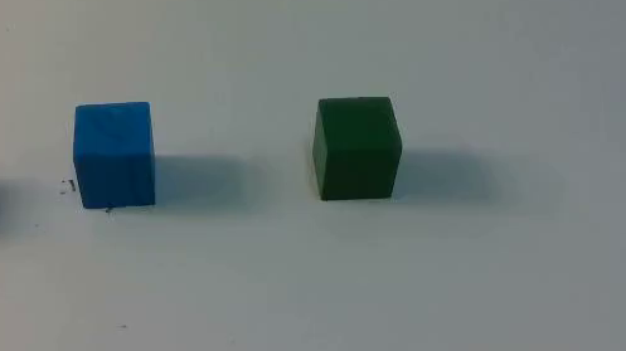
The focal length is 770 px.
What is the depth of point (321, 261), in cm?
49.3
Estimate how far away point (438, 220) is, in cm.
51.5
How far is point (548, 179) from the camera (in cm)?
54.0
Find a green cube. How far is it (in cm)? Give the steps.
Location: (355, 147)
Opposite edges: (357, 97), (357, 199)
Size in the image = 199 - 97 = 102 px
Physical size ≈ 6.8 cm
Distance from the camera = focal length × physical size / size in the image = 770 × 6.8 / 102 = 51.3 cm
